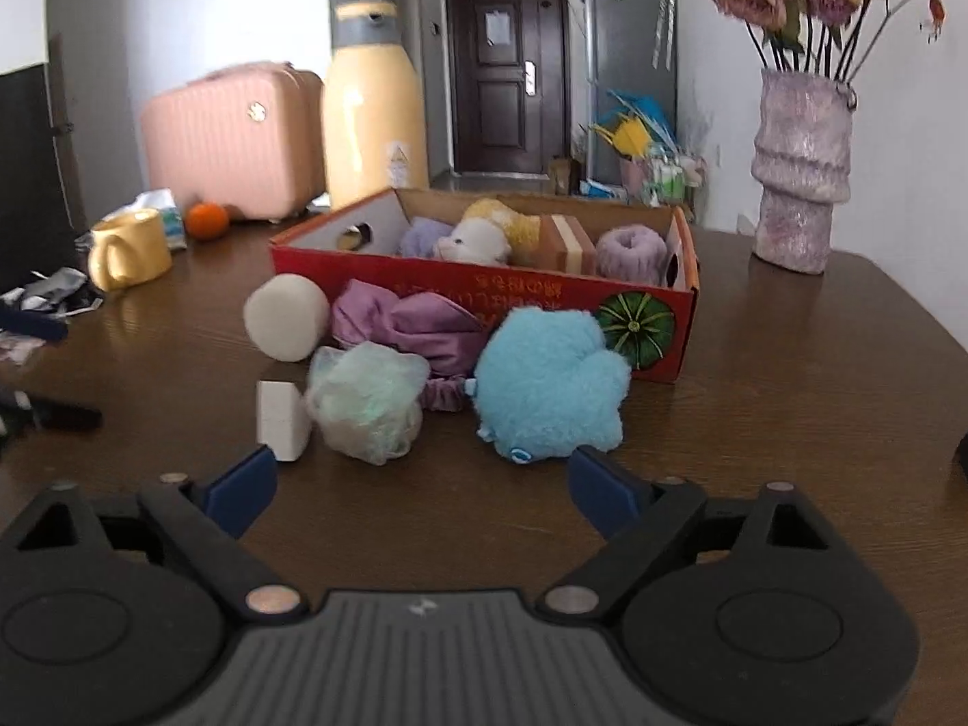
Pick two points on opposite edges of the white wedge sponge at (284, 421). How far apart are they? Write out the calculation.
Real size ≈ 4.5 cm
Endpoints: (284, 381), (284, 463)
Apparent size = 463 - 381 = 82 px
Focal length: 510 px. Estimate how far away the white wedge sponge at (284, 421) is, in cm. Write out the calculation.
Depth = focal length · real size / apparent size = 510 · 4.5 / 82 = 28.0 cm
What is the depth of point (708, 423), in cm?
27.8
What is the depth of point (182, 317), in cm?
45.8
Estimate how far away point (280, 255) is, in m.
0.399
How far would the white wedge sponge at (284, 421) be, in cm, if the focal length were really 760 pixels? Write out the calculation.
Depth = focal length · real size / apparent size = 760 · 4.5 / 82 = 41.7 cm
